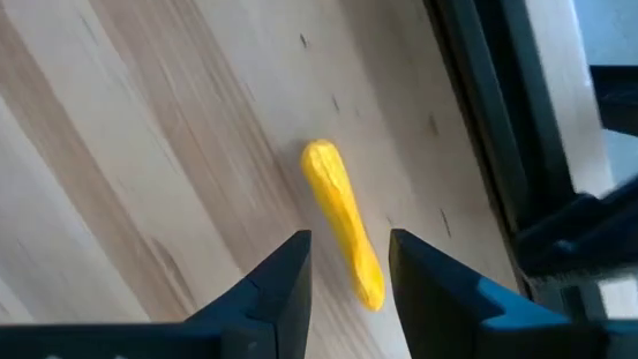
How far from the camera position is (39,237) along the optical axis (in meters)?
0.148

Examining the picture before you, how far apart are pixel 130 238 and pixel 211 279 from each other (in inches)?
1.43

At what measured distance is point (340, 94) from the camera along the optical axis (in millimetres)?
134

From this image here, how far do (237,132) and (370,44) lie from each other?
0.057 metres

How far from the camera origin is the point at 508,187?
11.8cm

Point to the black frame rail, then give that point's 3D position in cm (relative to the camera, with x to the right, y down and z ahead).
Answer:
[486, 122], at (5.1, -1.7, 11.5)

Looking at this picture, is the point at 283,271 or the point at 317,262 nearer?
the point at 283,271

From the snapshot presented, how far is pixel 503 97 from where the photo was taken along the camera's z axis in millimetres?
110

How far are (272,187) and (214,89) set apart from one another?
42 millimetres

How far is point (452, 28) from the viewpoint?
110mm

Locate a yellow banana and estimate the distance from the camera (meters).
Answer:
(336, 203), 0.132 meters

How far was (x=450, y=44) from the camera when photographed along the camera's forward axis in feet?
0.382

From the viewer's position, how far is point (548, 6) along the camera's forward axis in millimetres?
121

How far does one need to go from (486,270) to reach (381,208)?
53 mm

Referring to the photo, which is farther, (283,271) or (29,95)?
(29,95)

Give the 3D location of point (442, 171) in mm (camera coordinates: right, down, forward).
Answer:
(47, -3, 142)

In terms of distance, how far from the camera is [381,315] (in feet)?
0.508

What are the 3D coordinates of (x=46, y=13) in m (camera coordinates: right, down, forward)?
(-0.091, -0.055, 0.124)
